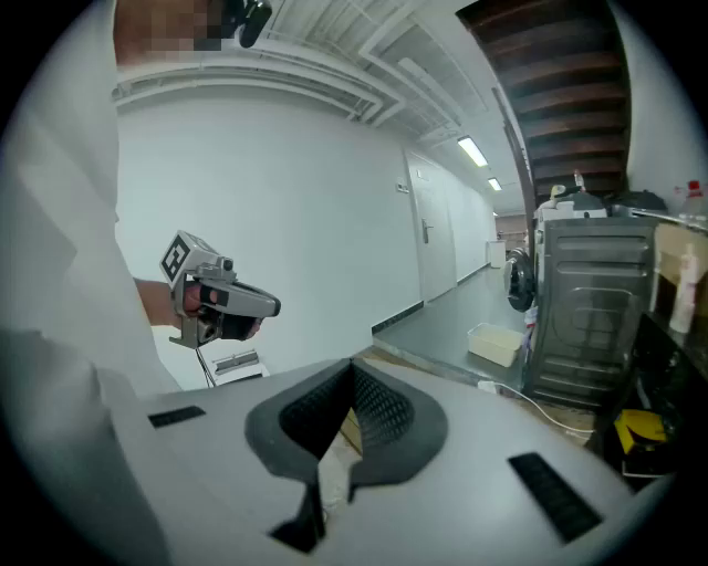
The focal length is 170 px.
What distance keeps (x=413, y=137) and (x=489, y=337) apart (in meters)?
2.701

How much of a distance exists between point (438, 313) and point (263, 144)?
8.326 feet

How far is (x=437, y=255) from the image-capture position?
2191 mm

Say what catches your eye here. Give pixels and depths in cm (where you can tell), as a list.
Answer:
- pale rectangular basket [493,344]: 84.6 cm
- dark front-loading machine [518,276]

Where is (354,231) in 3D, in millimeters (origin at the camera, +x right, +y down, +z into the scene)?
(0, -432, 1419)

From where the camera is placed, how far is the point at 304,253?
118.4 centimetres

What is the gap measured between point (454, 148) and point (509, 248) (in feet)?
9.723

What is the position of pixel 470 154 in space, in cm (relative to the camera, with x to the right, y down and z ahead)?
(191.2, -209.6, 203.0)

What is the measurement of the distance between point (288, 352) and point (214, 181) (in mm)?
1285

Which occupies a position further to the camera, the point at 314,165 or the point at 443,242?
the point at 443,242

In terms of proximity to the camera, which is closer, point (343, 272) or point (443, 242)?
point (343, 272)

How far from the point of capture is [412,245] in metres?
1.862

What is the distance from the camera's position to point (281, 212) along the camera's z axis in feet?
3.522

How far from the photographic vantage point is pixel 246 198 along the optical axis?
0.936 meters

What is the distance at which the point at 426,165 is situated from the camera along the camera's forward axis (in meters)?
2.056

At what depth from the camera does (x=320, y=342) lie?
1261mm

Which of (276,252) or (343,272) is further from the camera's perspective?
(343,272)

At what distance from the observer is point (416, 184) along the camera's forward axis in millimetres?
1907
